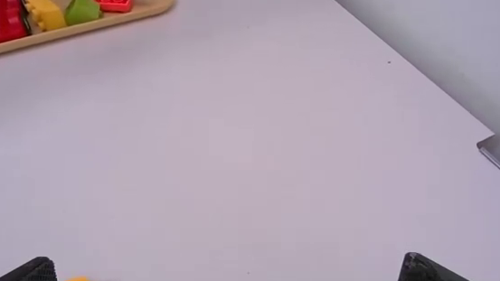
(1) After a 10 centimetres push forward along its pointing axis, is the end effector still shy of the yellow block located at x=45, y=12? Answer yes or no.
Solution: yes
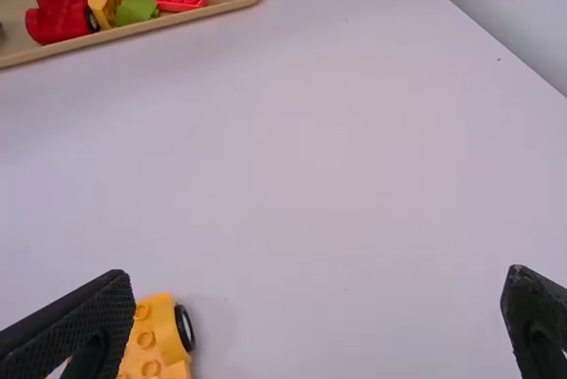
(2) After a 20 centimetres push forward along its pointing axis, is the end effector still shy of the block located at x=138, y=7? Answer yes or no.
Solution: yes
